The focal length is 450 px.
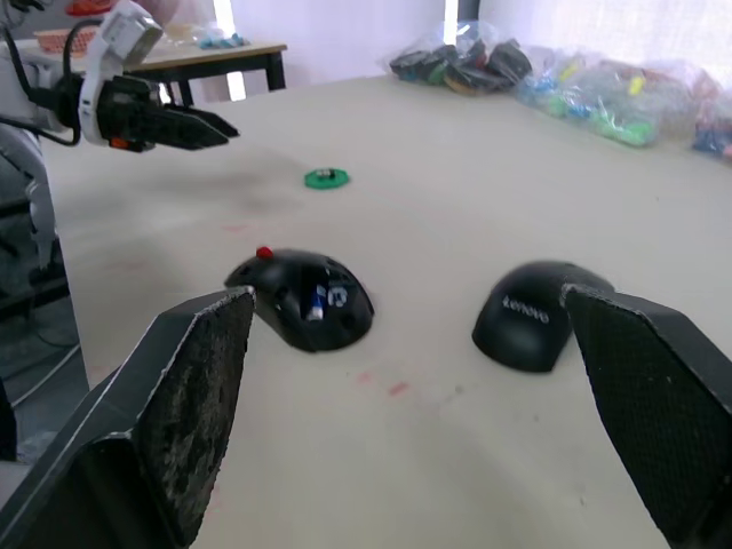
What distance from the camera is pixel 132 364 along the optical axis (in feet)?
0.207

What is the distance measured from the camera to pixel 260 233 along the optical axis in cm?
36.8

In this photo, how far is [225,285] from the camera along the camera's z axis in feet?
0.998

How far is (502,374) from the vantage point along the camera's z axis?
235 mm

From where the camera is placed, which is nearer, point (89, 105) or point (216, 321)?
point (216, 321)

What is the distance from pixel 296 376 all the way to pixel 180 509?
173 millimetres

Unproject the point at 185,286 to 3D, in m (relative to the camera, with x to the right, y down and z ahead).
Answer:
(-0.124, 0.010, 0.307)

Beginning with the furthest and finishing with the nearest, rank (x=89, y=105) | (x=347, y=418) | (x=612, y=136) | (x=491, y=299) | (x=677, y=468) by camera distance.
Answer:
1. (x=612, y=136)
2. (x=89, y=105)
3. (x=491, y=299)
4. (x=347, y=418)
5. (x=677, y=468)

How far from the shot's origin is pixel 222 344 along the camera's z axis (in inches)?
3.22

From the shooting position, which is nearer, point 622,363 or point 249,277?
point 622,363

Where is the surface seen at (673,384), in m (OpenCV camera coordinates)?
(0.046, 0.017, 0.067)

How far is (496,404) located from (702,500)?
160 mm

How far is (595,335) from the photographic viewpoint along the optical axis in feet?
0.295

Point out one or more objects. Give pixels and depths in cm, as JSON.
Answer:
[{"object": "blue battery", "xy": [317, 302], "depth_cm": 26.4}]

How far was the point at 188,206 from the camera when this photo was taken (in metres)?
0.408

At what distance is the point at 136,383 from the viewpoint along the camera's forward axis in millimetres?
60

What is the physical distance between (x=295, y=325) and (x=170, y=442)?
0.641ft

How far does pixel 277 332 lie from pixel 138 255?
15.4 cm
